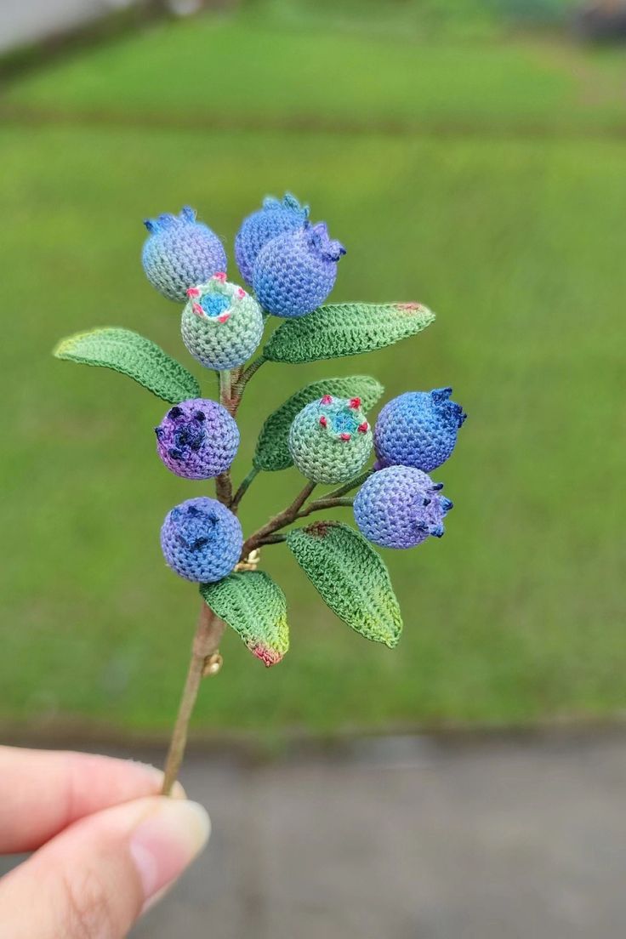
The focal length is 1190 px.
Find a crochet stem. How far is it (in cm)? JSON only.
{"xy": [190, 691], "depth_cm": 20.0}
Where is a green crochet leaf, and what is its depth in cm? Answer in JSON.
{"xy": [346, 330], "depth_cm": 17.3}
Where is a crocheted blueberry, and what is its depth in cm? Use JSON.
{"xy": [297, 270], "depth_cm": 16.6}
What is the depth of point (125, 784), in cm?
28.6
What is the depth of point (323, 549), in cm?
17.3
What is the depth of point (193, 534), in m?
0.164
